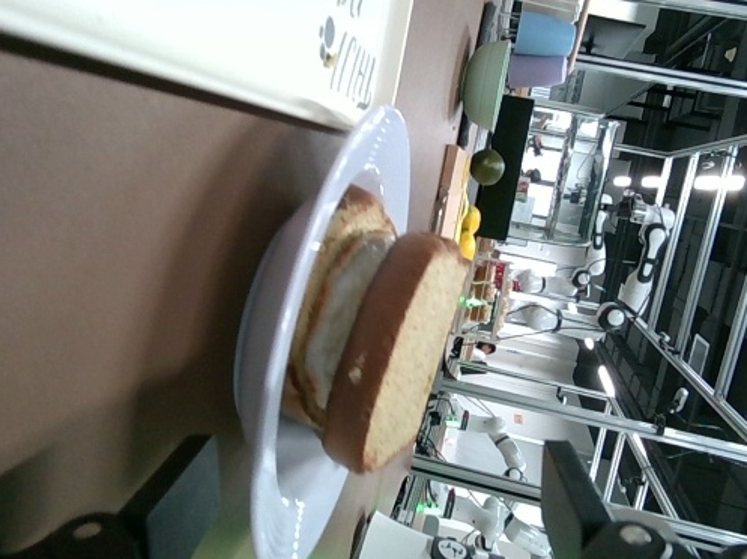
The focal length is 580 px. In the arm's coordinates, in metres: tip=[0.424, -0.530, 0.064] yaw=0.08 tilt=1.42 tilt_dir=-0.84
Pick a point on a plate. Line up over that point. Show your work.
Plate: at (298, 483)
Where the gripper would land: (141, 413)
Gap right in the image ≈ 0.010 m
Gap up in the image ≈ -0.120 m
Image right, in the arm's axes = (cos(yaw), sin(yaw)) = (cos(0.08), sin(0.08)) = (0.997, 0.080)
Image up, in the arm's axes = (-sin(yaw), cos(yaw)) = (-0.080, 0.997)
Move = gap right * image right + gap up * image up = 0.010 * (0.997, 0.080) + (-0.120) * (-0.080, 0.997) = (0.020, -0.119) m
Target = tip + move = (0.424, -0.530) + (0.020, -0.119) = (0.444, -0.649) m
Distance to move = sqrt(0.020^2 + (-0.119)^2) = 0.121 m
Lined up before moving (within 0.02 m)? 0.121 >= 0.02, so no
